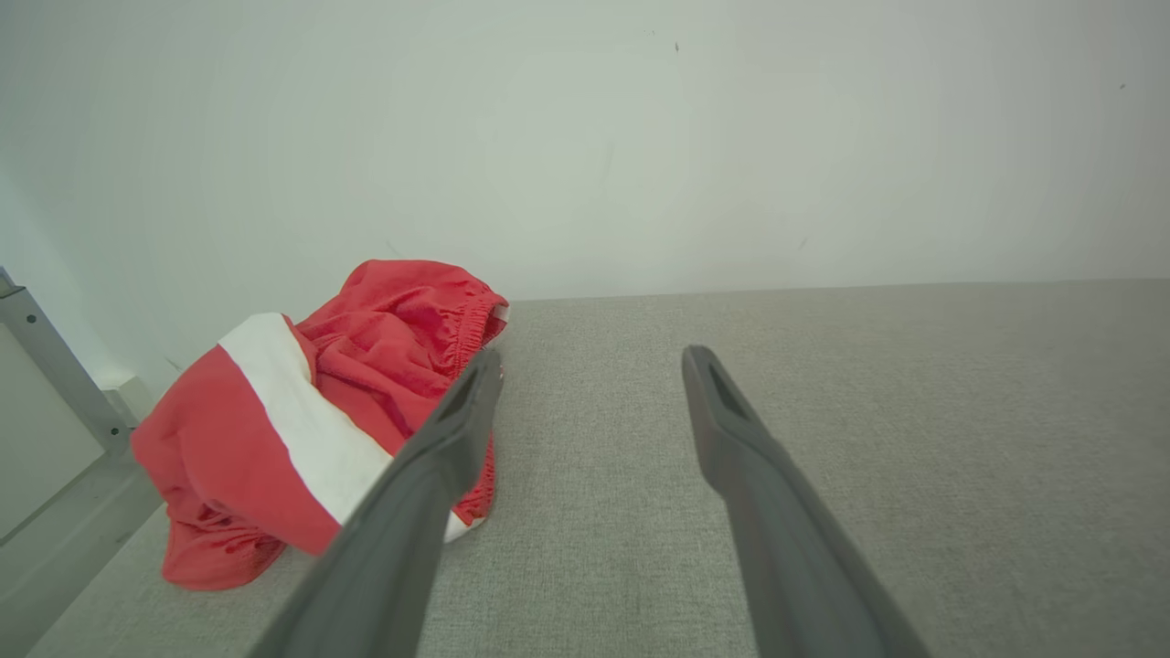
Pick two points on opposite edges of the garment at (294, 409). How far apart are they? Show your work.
Actual size ≈ 24.8 cm
Endpoints: (163, 573), (414, 261)
Apparent size = √((414 − 163)² + (573 − 261)²) = 400 px
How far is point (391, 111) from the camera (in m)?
0.54
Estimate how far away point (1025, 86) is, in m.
0.50
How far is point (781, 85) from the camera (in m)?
0.52
